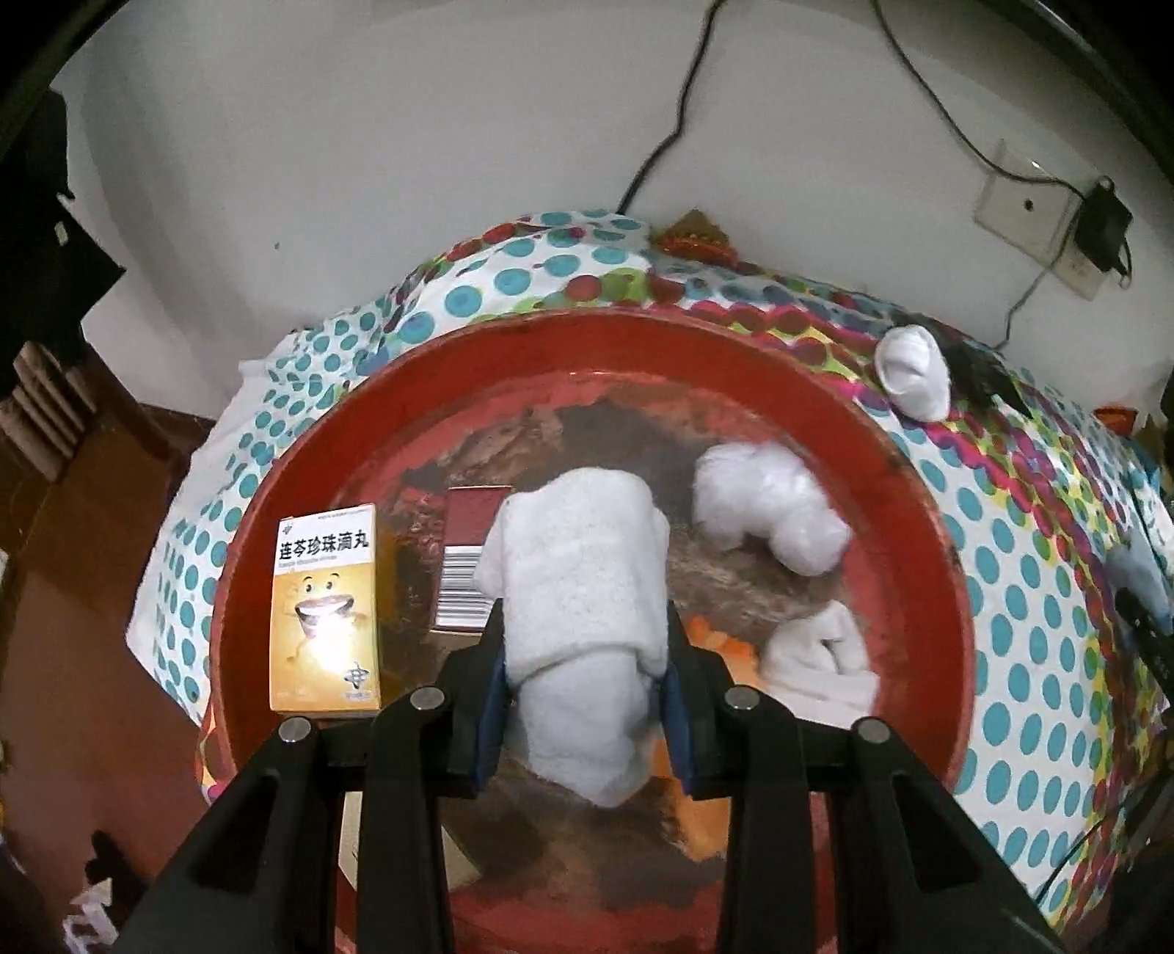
The physical width of the white towel at 577,555 comes out to 36 millimetres.
Out of the red tray and the white towel at 577,555, the one further from the camera is the red tray.
